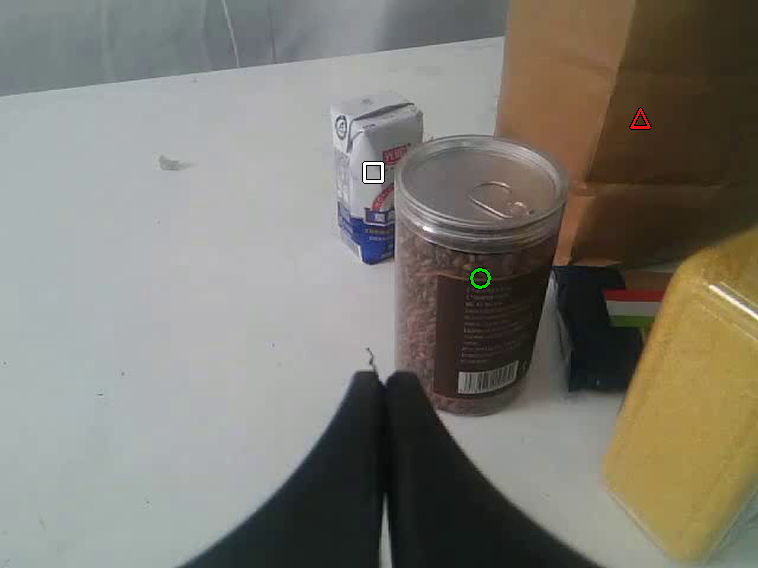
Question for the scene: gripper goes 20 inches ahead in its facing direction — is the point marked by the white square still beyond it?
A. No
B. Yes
A. No
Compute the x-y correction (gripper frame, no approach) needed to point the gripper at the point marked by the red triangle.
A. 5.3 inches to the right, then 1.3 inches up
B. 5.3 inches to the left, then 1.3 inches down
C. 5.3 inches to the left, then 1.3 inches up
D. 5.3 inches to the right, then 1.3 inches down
A. 5.3 inches to the right, then 1.3 inches up
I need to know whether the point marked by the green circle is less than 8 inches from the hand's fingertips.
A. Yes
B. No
A. Yes
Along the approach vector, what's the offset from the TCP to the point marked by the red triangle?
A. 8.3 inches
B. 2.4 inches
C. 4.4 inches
A. 8.3 inches
